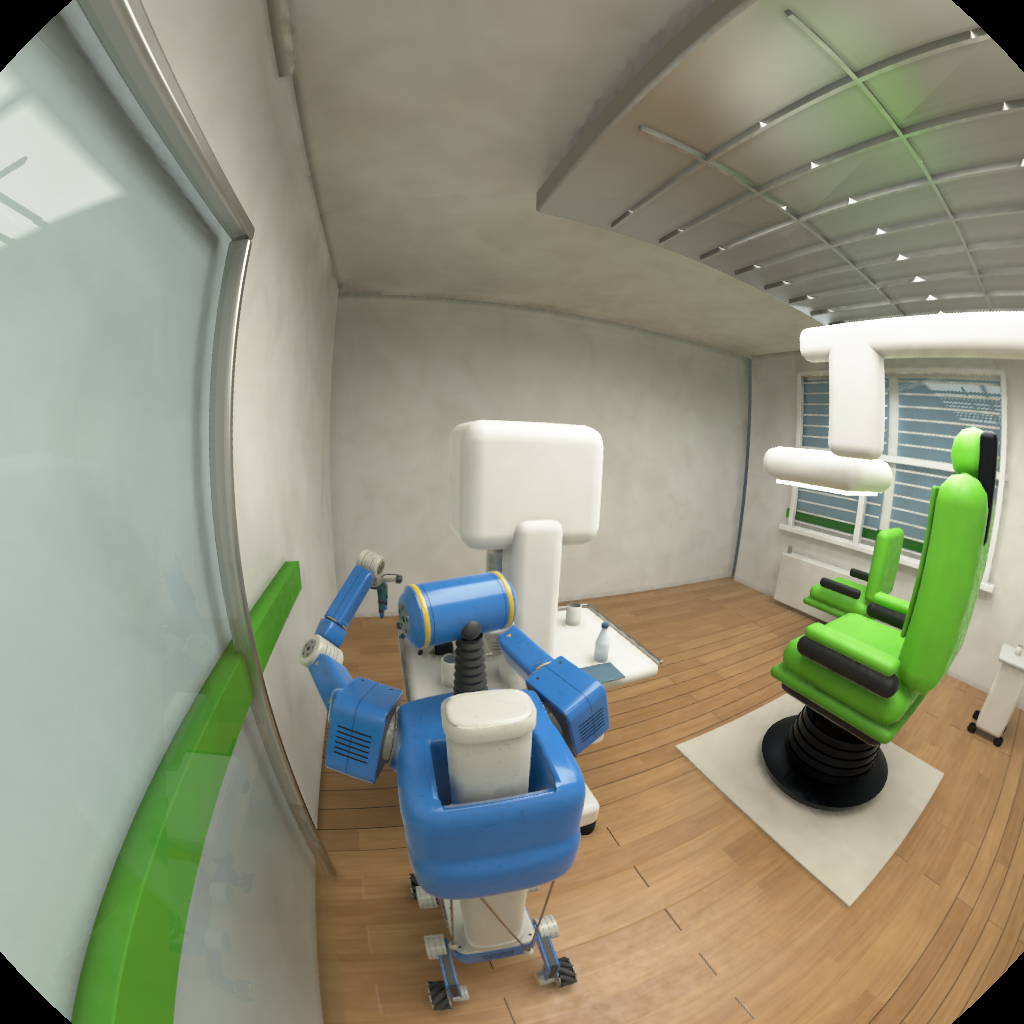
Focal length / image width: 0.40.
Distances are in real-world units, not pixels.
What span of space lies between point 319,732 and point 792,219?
135.04 inches

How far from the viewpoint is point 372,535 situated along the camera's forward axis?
351.4 centimetres

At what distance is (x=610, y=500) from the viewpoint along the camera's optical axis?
4.198 m

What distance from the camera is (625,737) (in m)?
2.100

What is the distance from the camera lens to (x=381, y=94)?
33.49 inches

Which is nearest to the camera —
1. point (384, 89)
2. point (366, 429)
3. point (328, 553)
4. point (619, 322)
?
point (384, 89)

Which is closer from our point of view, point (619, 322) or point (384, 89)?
point (384, 89)

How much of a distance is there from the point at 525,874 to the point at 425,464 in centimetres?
331.7

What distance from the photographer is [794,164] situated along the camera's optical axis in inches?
31.18

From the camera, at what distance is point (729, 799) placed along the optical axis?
4.900 feet

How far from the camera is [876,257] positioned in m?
1.125

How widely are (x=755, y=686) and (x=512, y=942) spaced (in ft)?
8.443

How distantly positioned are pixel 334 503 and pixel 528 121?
316.5 cm

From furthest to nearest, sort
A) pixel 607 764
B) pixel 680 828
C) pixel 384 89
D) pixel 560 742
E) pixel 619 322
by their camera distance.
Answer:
pixel 619 322, pixel 607 764, pixel 680 828, pixel 384 89, pixel 560 742

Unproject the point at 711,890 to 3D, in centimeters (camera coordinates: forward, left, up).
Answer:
(99.6, -81.3, -154.3)

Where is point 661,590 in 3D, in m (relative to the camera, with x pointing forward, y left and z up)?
(4.570, -1.783, -0.936)

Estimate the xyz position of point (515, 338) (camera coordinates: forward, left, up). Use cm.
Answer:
(358.5, -3.3, 162.9)

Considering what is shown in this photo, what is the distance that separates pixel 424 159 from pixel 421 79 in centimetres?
52.7

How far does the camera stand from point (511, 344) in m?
3.585

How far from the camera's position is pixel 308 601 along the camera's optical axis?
2.075 metres

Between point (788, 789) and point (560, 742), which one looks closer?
point (560, 742)

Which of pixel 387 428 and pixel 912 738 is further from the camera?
pixel 387 428

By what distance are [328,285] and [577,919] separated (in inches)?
148.80
